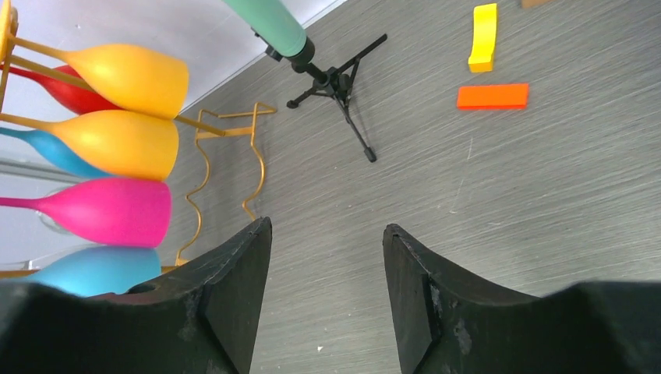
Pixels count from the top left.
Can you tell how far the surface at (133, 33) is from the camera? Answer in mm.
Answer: Somewhere near 552 millimetres.
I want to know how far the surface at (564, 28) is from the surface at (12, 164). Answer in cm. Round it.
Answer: Around 110 centimetres, point to point.
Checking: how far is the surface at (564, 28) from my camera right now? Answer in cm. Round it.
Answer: Roughly 38 centimetres from the viewpoint.
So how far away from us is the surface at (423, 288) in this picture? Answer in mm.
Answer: The camera is 80 millimetres from the surface at (423, 288).
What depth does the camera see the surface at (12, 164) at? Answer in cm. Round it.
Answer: The depth is 78 centimetres.
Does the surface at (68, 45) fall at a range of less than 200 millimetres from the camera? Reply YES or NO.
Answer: NO
